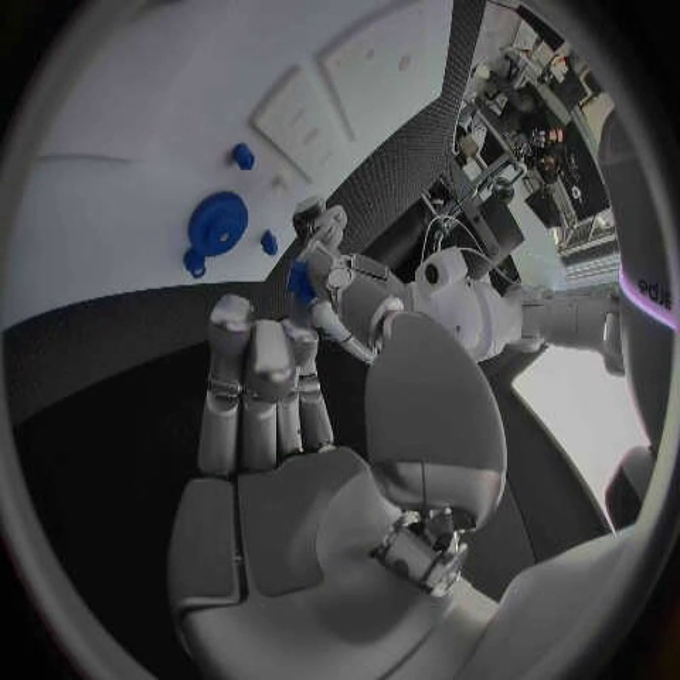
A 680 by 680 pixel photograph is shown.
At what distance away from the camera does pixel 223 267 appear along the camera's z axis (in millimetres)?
215

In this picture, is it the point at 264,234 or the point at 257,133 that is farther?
the point at 264,234

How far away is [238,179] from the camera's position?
0.135m

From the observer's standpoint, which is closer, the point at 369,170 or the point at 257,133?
the point at 257,133

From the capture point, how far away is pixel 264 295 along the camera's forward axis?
1.251 ft

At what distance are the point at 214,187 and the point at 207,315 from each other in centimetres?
19.6

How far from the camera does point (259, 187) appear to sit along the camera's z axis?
6.31 inches

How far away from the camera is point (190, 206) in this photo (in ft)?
0.389

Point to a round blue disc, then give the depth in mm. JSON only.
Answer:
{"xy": [220, 221], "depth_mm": 137}

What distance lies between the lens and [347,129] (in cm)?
15.7

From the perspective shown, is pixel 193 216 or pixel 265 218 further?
pixel 265 218

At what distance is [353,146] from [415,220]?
1.138 meters

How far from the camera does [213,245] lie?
0.150 meters

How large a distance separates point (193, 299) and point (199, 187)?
0.146 m

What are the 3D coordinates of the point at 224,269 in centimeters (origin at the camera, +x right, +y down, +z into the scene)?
(-14.4, -7.2, 22.2)

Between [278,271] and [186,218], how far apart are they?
221mm

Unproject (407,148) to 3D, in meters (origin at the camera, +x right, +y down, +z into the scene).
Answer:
(0.125, -0.260, 0.251)

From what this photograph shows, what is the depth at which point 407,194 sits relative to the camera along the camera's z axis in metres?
0.432
